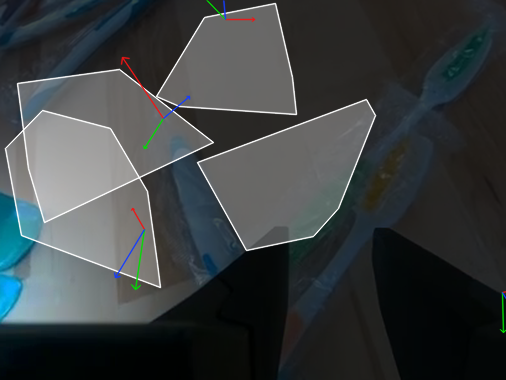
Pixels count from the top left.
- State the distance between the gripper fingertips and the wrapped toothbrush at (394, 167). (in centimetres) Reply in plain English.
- Around 4.9 cm to the wrapped toothbrush at (394, 167).
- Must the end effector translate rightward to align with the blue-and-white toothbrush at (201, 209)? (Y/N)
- N.
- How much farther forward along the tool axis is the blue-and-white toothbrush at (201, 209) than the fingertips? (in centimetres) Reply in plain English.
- Still 4.3 cm.
